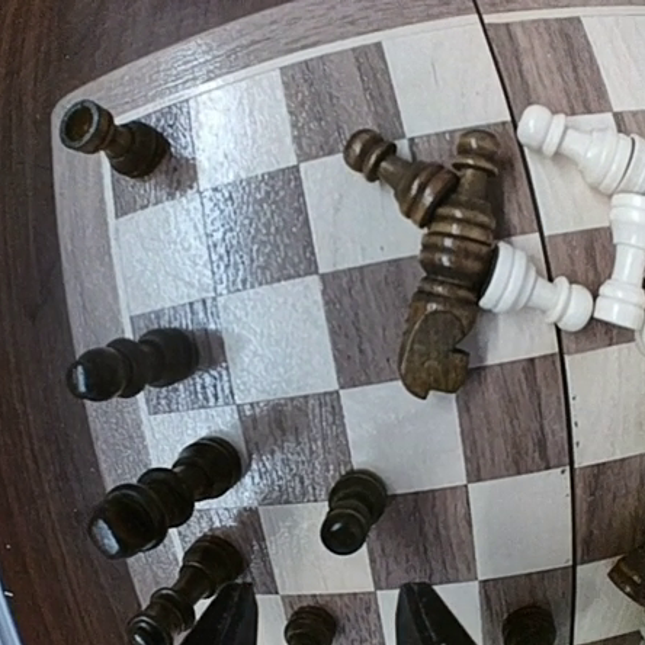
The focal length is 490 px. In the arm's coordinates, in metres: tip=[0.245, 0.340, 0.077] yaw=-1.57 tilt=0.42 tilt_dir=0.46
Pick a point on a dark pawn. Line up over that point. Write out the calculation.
Dark pawn: pixel (358, 494)
Where the gripper would land: (353, 533)
Offset right in the picture: about 0.002 m
Offset up in the picture: about 0.016 m
Picture right, in the arm's axes = (cos(yaw), sin(yaw)) = (cos(-1.57), sin(-1.57)) = (0.001, -1.000)
Picture up, in the arm's axes = (-sin(yaw), cos(yaw)) = (1.000, 0.001)
Move = offset right * picture right + offset up * picture up = 0.002 * (0.001, -1.000) + 0.016 * (1.000, 0.001) = (0.016, -0.002) m
Goal = tip + move = (0.245, 0.340) + (0.016, -0.002) = (0.261, 0.338) m
Length of the move = sqrt(0.016^2 + (-0.002)^2) = 0.016 m
Lined up already (within 0.02 m)? 0.016 < 0.02, so yes
